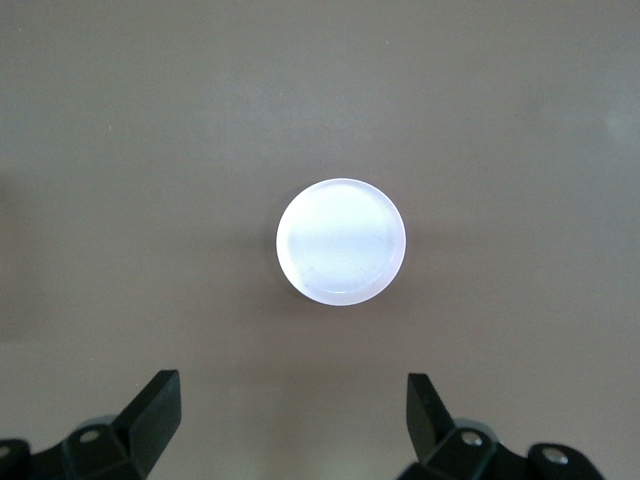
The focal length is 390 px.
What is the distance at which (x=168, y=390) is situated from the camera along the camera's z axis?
138mm

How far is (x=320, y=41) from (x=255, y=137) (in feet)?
0.511

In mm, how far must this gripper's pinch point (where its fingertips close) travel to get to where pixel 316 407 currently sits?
498

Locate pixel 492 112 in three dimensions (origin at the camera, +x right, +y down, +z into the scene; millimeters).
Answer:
(240, -183, 543)

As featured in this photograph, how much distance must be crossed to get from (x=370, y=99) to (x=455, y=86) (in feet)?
0.394

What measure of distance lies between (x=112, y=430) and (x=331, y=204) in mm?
462

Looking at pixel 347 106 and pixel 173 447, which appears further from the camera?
pixel 173 447

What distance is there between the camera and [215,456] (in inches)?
24.71

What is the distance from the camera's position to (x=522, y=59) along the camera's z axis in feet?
1.744

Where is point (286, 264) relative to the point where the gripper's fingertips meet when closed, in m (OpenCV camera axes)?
(-0.041, -0.026, 0.401)

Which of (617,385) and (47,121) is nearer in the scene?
(47,121)

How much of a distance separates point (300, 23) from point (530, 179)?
393mm

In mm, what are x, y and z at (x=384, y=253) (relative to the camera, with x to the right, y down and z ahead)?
(92, 18, 573)

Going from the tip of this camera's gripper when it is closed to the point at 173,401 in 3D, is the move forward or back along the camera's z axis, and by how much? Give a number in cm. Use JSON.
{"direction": "back", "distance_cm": 1.9}

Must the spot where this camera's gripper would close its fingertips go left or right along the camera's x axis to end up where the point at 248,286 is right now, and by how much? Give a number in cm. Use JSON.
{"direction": "left", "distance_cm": 10.0}

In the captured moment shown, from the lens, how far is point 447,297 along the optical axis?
1.938 feet

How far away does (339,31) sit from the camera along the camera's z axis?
518 millimetres

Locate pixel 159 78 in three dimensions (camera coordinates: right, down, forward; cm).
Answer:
(-22.1, -22.2, 52.2)

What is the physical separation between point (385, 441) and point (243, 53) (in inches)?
24.76

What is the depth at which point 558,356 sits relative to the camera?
24.13 inches

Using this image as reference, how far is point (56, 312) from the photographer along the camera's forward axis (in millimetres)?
577

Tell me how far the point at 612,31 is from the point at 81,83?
0.729 meters

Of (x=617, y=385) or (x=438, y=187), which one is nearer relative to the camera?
(x=438, y=187)

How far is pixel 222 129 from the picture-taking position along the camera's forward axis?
0.537 metres

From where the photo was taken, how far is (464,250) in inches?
22.76
